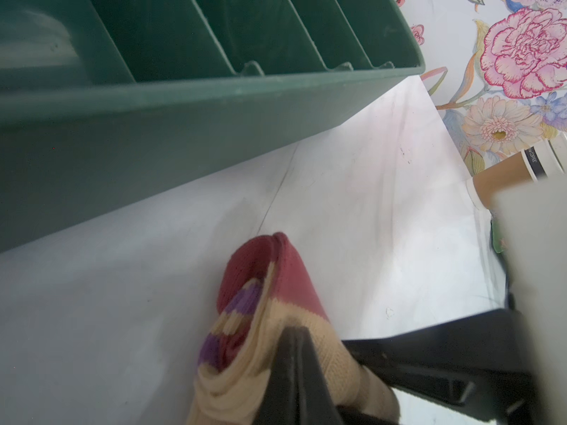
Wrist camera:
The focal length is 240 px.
### camera to the surface at (519, 47) distance pls
42.4 centimeters

### camera to the surface at (36, 402) distance pls
8.1 centimeters

### camera to the surface at (261, 392) distance pls
7.8 centimeters

### camera to the surface at (540, 84) distance pls
42.1 centimeters

